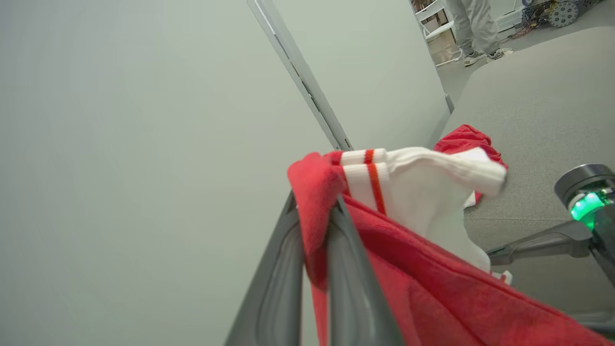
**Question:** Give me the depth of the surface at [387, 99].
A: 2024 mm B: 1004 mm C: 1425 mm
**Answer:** B

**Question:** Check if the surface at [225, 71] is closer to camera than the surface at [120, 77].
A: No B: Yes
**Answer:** A

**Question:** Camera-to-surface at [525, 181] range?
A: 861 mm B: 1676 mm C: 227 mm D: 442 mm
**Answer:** D

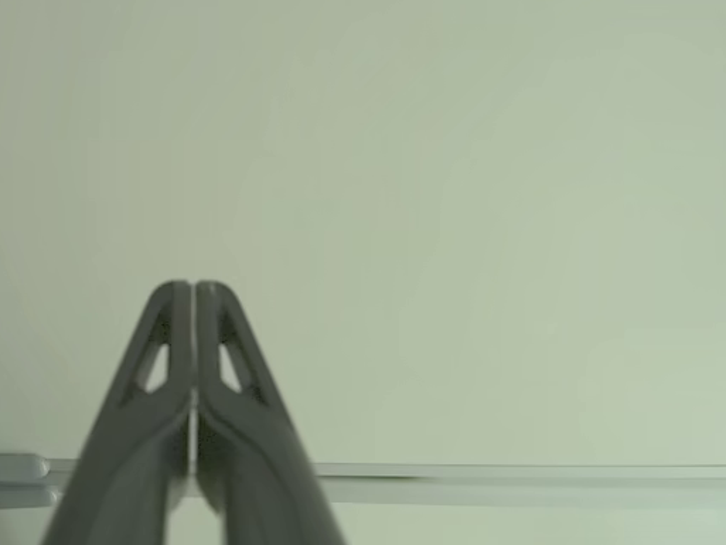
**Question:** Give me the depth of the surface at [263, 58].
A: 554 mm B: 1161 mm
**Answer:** A

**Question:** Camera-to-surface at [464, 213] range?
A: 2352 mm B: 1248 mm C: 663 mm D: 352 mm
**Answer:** C

